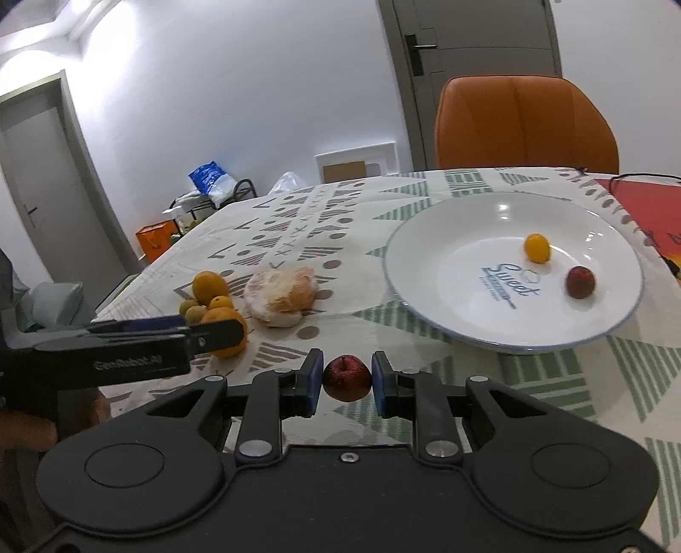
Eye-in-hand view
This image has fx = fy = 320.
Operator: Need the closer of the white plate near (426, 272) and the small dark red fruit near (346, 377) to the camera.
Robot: the small dark red fruit
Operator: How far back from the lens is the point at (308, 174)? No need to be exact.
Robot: ~1824 mm
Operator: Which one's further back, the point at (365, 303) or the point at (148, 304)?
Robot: the point at (148, 304)
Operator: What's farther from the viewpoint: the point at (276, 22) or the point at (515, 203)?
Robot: the point at (276, 22)
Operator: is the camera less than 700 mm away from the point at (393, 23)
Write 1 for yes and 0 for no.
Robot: 0
